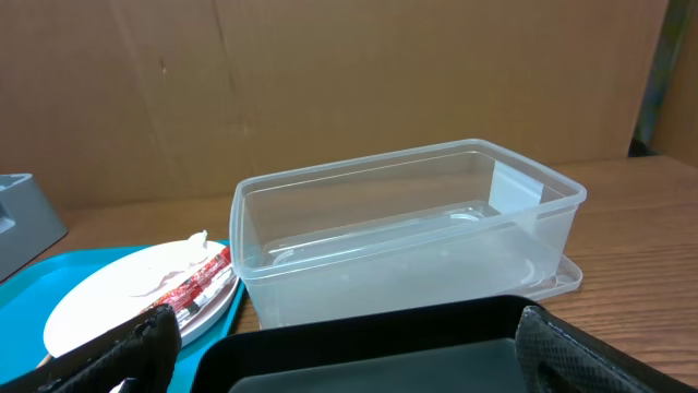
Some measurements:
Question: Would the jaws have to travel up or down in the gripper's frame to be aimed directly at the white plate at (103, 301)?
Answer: Down.

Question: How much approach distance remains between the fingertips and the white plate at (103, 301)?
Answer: 0.225 meters.

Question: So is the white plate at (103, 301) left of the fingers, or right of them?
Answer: Left.

